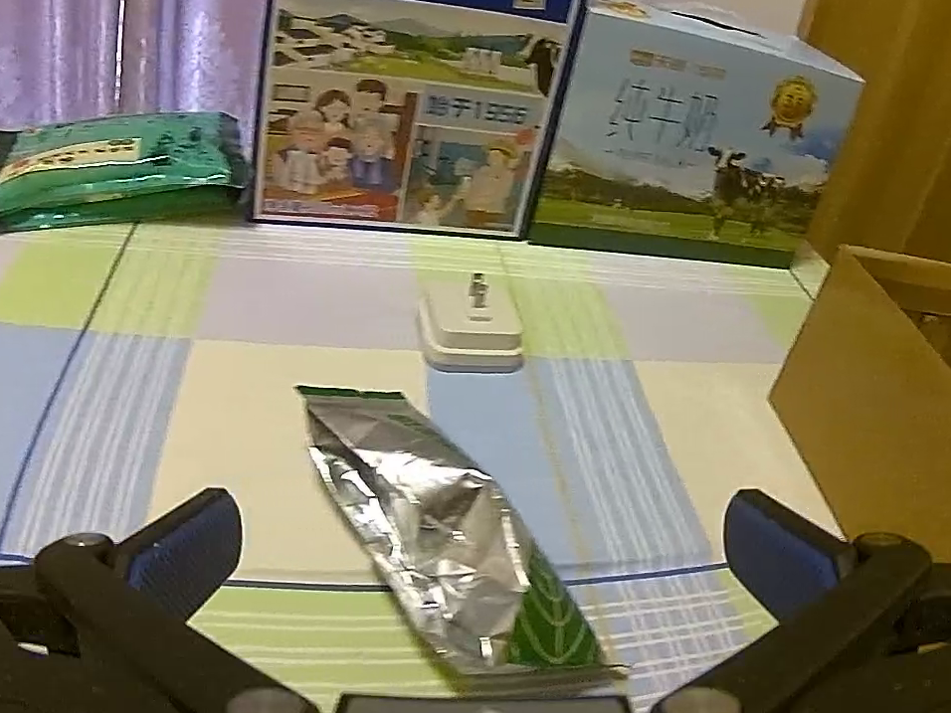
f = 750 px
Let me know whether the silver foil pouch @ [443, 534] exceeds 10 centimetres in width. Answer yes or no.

no

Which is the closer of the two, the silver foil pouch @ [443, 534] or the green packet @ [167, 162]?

the silver foil pouch

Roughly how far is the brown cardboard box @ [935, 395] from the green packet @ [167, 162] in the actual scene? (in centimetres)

52.1 centimetres

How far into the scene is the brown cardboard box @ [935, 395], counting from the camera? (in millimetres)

338 millimetres

